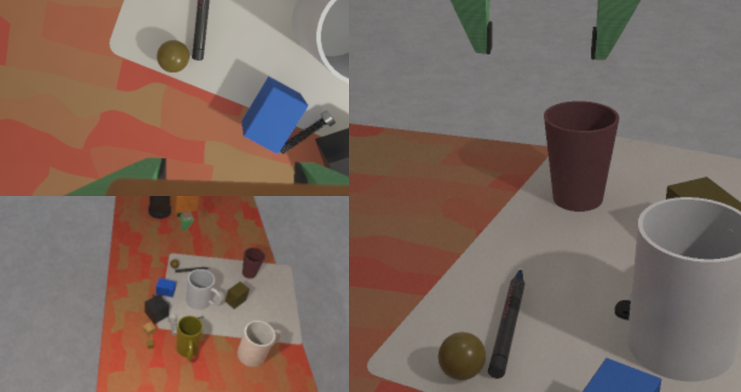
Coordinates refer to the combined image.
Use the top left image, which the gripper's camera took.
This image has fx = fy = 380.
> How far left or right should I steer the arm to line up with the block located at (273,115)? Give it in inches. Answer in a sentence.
Centering the tool tip on the block located at (273,115) calls for a sideways translation of 2.0 inches right.
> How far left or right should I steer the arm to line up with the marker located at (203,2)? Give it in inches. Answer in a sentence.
Centering the tool tip on the marker located at (203,2) calls for a sideways translation of 0.6 inches left.
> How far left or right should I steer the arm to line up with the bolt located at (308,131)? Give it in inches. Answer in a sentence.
Centering the tool tip on the bolt located at (308,131) calls for a sideways translation of 3.5 inches right.
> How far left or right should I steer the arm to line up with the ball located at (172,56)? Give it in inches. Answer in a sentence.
Centering the tool tip on the ball located at (172,56) calls for a sideways translation of 1.7 inches left.
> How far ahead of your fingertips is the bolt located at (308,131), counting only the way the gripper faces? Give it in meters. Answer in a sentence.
The approach-axis offset between the TCP and the bolt located at (308,131) is 0.217 meters.
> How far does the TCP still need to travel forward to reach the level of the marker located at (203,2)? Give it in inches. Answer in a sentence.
The remaining forward travel before the fingers are even with the marker located at (203,2) is 8.5 inches.
